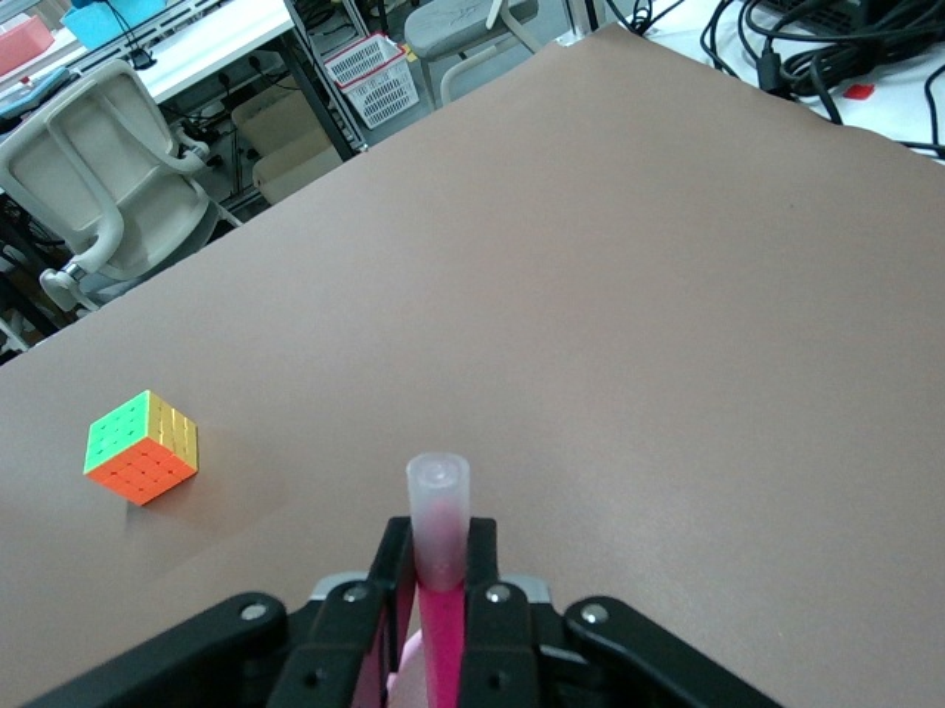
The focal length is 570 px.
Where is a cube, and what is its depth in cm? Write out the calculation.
Location: (142, 446)
Endpoints: (115, 408), (164, 491)
Apparent size = √((164 − 115)² + (491 − 408)²) = 96 px
Real size ≈ 8.2 cm
Depth = focal length × real size / apparent size = 570 × 8.2 / 96 = 48.7 cm
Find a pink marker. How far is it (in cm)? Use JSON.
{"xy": [437, 475], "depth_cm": 14.2}
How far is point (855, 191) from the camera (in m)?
0.416
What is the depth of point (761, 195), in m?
0.447
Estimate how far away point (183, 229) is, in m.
1.608
